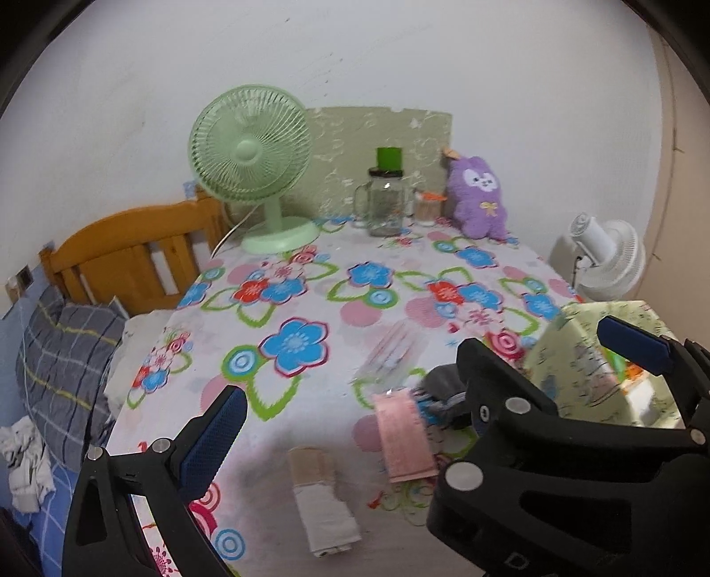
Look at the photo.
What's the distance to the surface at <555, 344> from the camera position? 20 cm
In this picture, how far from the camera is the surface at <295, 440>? 22 cm
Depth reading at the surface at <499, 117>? 50 cm
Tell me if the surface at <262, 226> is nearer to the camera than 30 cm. No
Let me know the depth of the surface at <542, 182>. 61 cm
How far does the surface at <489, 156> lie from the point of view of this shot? 57 cm
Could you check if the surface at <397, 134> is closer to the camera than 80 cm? Yes
